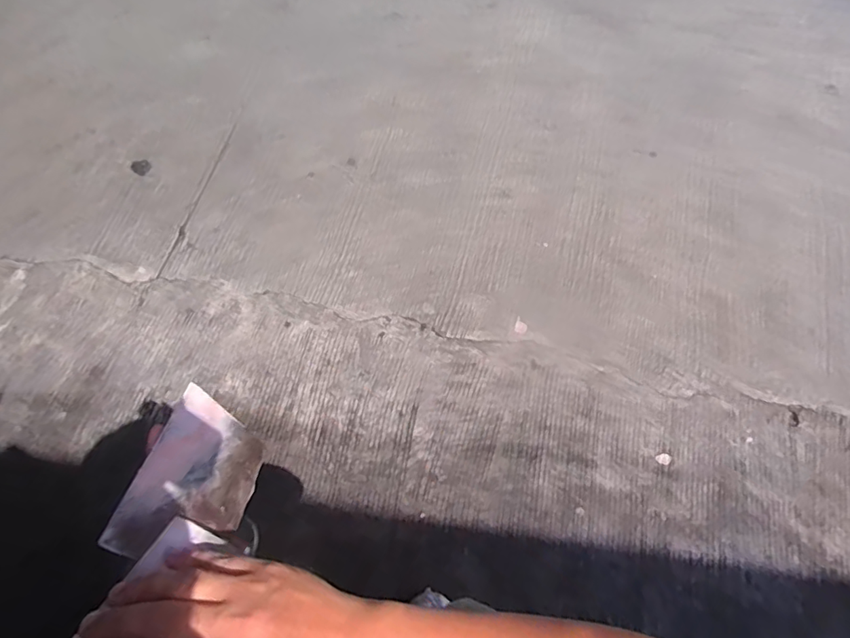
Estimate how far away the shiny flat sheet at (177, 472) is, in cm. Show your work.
Endpoints: (205, 390), (112, 552)
Actual size ~ 15.1 cm
Size in the image = sqrt((205 - 112)**2 + (552 - 390)**2) = 187 px
Focal length ~ 520 px
Depth = focal length * actual size / size in the image = 520 * 15.1 / 187 = 42.0 cm
